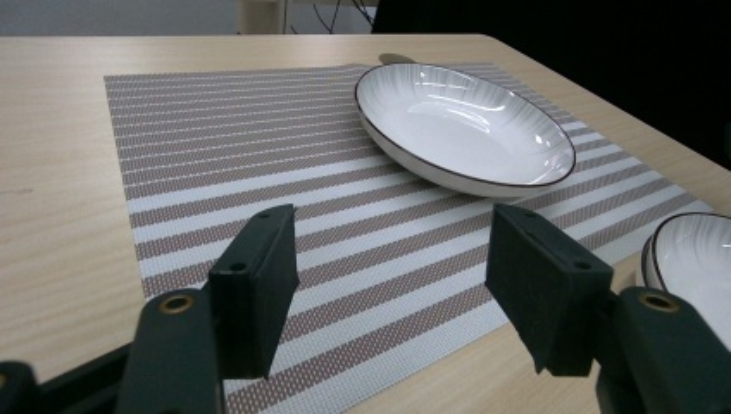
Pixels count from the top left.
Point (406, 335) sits 18.4 cm from the camera.
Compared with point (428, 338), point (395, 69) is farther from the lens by 16.0 cm.
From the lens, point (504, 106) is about 35.7 cm away.
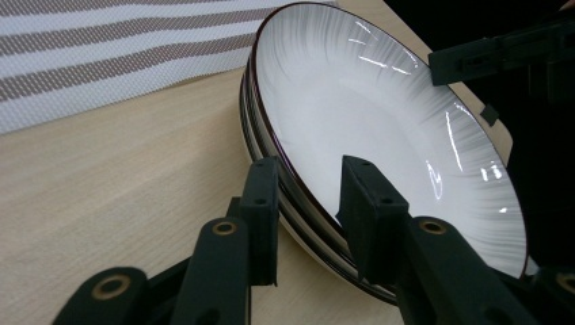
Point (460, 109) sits 20.6 cm from the camera.
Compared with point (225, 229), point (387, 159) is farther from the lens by 12.2 cm.
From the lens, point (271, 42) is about 16.1 cm away.
